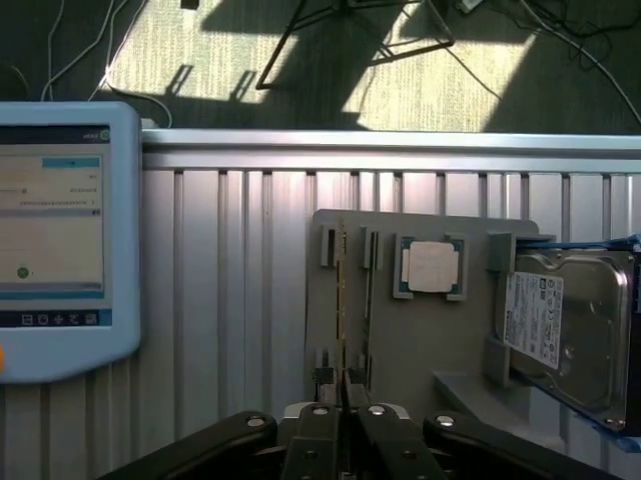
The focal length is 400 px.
Input: depth of the spot at (431, 268)
Reply in plain English.
Output: It's about 34.2 centimetres away.
Input: Distance from camera to the square silver processor: does it exceed 51 centimetres? True or false?
Output: false
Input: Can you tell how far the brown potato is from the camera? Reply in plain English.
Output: I can't spot any brown potato.
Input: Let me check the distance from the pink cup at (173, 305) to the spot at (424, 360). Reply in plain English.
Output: I don't see any pink cup in this image.
Input: Where in the image can you see a flat grey plastic holder?
Output: (471, 230)
Input: depth from camera for the spot at (351, 15)
Reply in plain English.
Output: Around 120.7 centimetres.
